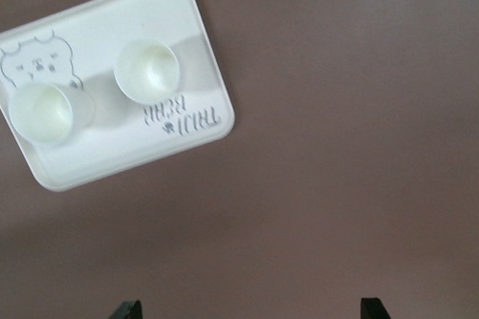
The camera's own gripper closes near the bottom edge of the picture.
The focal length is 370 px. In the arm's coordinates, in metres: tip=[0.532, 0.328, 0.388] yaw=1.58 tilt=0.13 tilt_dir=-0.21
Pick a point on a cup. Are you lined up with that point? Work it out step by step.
Cup: pixel (147, 69)
Where the gripper would land: (273, 149)
Offset right in the image ≈ -0.172 m
Offset up in the image ≈ 0.116 m
Image right, in the arm's axes = (cos(yaw), sin(yaw)) = (cos(1.58), sin(1.58)) = (-0.009, 1.000)
Image up, in the arm's axes = (-sin(yaw), cos(yaw)) = (-1.000, -0.009)
Move = offset right * image right + offset up * image up = -0.172 * (-0.009, 1.000) + 0.116 * (-1.000, -0.009) = (-0.114, -0.173) m
New position = tip + move = (0.532, 0.328) + (-0.114, -0.173) = (0.418, 0.155) m
Length of the move = sqrt((-0.114)^2 + (-0.173)^2) = 0.207 m
Lined up (within 0.02 m)? 0.207 >= 0.02, so no
